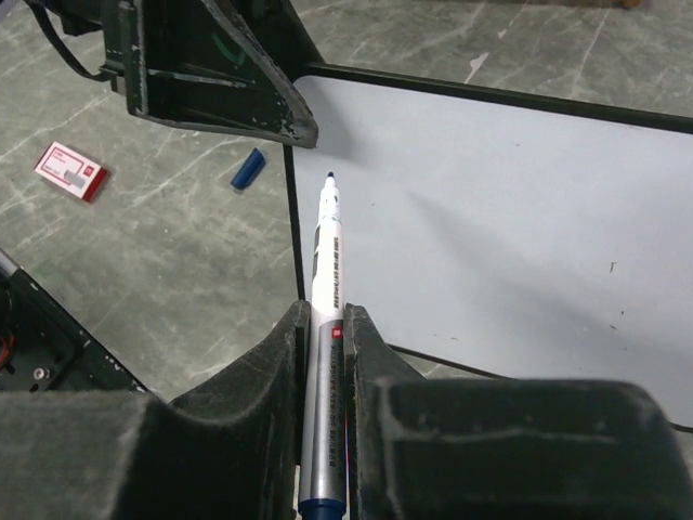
Q1. the marker seen at x=326, y=265 further than 20 centimeters from cam
Answer yes or no.
A1. No.

Q2. Tell me which of point x=260, y=476 and the small red-and-white box seen at x=72, y=172 sits nearer to the lens.
A2. point x=260, y=476

Q3. For this photo, is point x=604, y=75 or point x=435, y=178 closer to the camera?
A3. point x=435, y=178

Q4. How far do you reckon the small red-and-white box seen at x=72, y=172 is from point x=534, y=342? In cm, please. A rough figure will do.
A4. 45

Q5. How far is point x=96, y=299 from where the picture was taken? In cm, please. A rough figure will do.
A5. 44

Q6. What's the camera's distance to point x=582, y=172? In cm, please. A rough figure will do.
A6. 23

